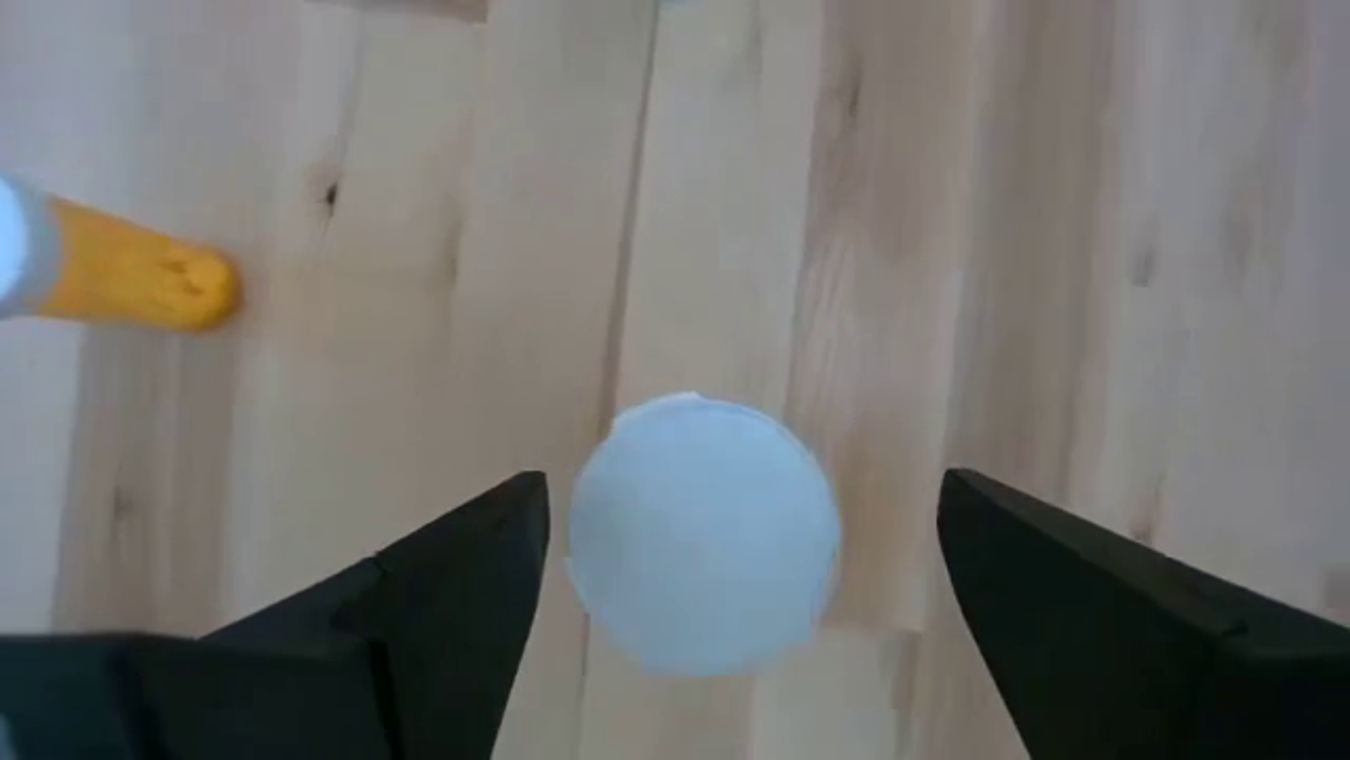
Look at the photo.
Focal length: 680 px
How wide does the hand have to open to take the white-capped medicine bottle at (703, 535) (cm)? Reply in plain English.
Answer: The estimated width of the white-capped medicine bottle at (703, 535) is 4.4 centimetres.
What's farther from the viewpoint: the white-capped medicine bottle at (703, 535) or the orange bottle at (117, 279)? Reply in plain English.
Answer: Of the white-capped medicine bottle at (703, 535) and the orange bottle at (117, 279), the one sitting further away is the orange bottle.
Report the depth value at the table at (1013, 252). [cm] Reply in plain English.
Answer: The camera sees the table at a depth of 18.1 centimetres.
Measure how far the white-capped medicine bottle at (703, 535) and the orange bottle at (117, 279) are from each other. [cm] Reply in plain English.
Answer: The distance separating the white-capped medicine bottle at (703, 535) and the orange bottle at (117, 279) is roughly 12.6 centimetres.
